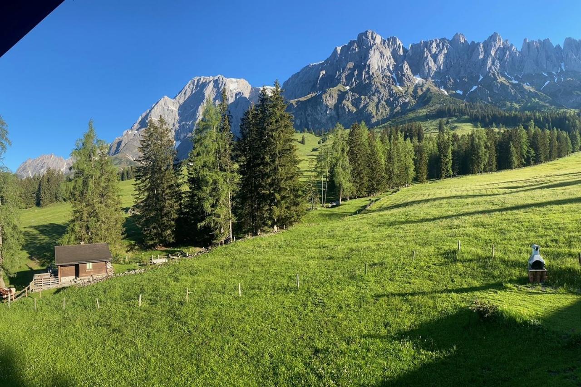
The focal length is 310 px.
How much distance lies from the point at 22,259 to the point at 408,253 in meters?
53.4

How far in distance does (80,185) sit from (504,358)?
51.3 m

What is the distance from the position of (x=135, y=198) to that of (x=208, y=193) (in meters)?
21.2

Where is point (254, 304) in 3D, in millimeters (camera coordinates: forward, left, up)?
(19672, 2301, -7064)

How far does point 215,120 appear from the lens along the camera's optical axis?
42531 mm

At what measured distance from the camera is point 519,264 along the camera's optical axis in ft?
64.1

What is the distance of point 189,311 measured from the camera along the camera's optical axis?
19984 millimetres

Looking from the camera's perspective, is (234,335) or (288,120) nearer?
(234,335)

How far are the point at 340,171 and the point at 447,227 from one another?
39.2 meters

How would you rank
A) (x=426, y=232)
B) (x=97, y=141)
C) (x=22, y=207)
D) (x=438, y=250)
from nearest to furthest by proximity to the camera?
(x=438, y=250), (x=426, y=232), (x=22, y=207), (x=97, y=141)

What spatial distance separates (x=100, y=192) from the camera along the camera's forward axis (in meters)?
46.5

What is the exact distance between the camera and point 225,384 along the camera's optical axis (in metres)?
12.0

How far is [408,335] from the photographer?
1366 cm

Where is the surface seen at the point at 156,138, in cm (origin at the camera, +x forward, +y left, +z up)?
(5475, 2381, 975)

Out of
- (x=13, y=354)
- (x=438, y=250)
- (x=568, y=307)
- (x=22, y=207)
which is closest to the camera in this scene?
(x=568, y=307)

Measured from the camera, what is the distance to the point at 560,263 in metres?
18.3

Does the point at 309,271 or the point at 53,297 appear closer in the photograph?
the point at 309,271

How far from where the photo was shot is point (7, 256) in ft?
120

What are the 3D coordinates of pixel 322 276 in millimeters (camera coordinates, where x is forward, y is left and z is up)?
(23000, -2352, -6228)

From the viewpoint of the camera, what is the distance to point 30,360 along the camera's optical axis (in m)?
16.0

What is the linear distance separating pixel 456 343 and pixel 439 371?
6.79ft

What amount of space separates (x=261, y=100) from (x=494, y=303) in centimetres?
3944

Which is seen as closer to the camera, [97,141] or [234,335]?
[234,335]
